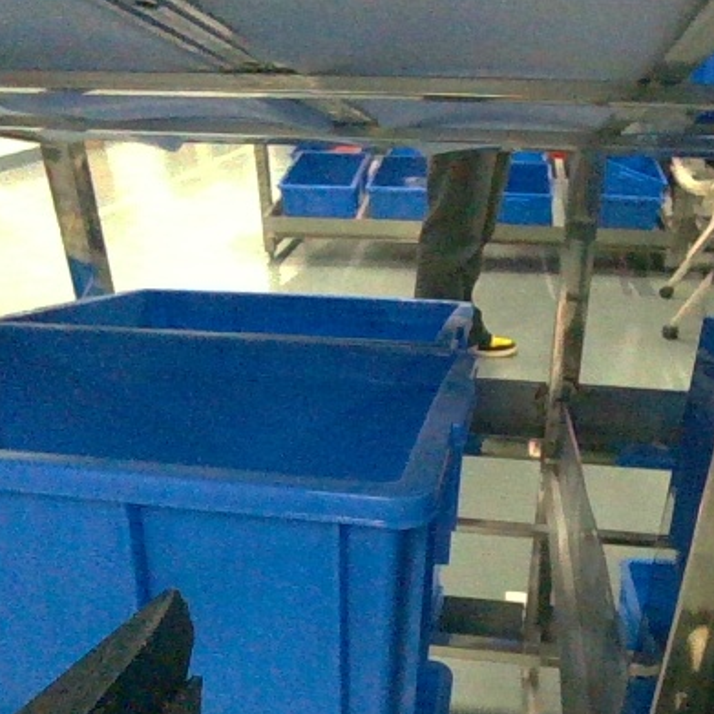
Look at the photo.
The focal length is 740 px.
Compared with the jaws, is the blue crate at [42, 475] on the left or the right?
My answer: left.

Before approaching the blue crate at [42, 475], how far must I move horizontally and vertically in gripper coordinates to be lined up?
Go 183 millimeters left and 105 millimeters down.

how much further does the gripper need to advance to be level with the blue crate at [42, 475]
202 millimeters in the pointing direction.

